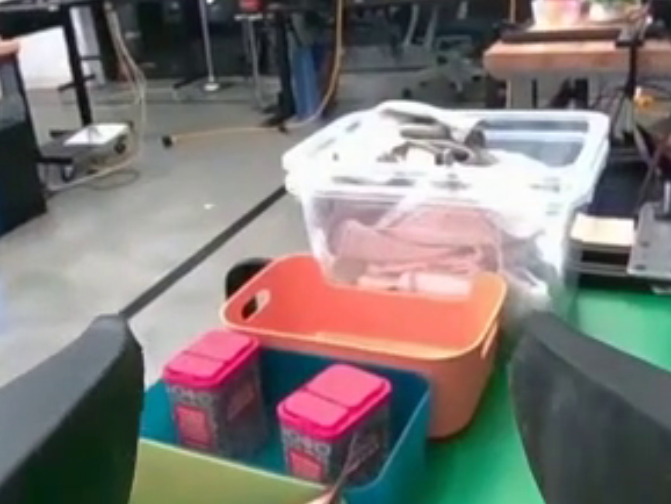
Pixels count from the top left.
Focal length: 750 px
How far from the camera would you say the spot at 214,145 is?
Looks like 4.500 m.

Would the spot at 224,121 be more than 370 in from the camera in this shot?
No

